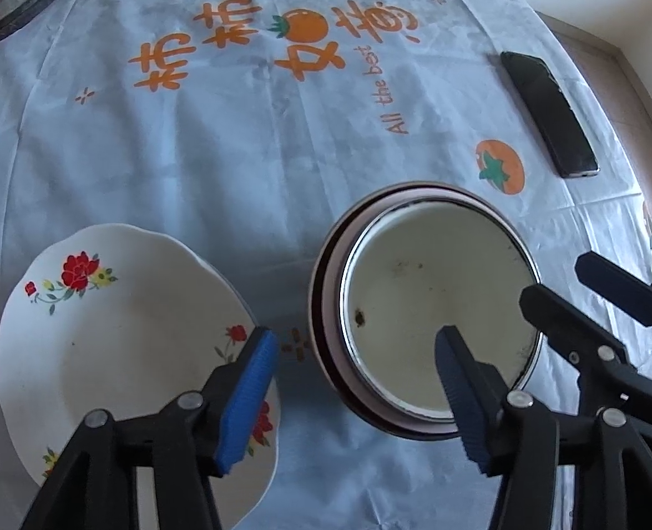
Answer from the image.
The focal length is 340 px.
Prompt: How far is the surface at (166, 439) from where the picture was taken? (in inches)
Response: 2.5 inches

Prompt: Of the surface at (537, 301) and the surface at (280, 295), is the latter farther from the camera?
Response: Yes

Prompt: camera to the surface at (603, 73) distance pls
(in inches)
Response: 66.6 inches

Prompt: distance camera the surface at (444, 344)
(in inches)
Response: 4.0 inches

